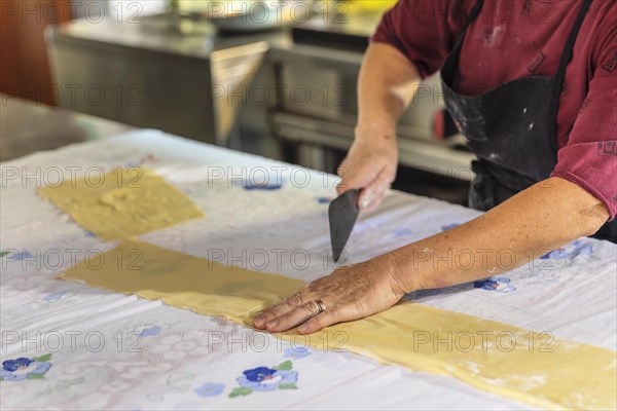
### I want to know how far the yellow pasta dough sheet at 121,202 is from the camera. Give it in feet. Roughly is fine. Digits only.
7

